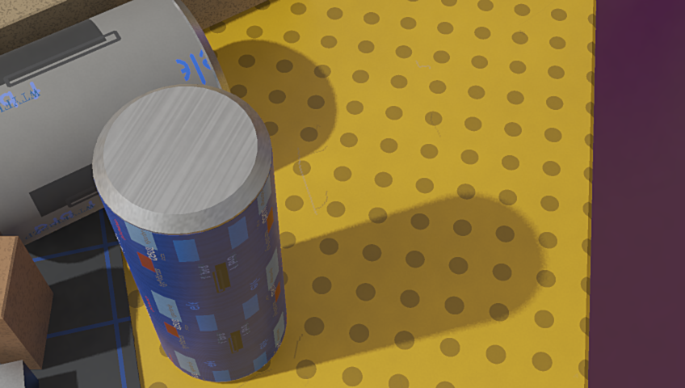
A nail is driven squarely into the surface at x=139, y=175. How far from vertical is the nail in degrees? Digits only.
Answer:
0
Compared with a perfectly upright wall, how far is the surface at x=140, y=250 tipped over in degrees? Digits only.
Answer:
0
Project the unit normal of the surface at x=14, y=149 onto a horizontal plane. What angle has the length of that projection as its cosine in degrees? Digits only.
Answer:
51
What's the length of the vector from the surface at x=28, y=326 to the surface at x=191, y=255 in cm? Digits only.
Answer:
11.8
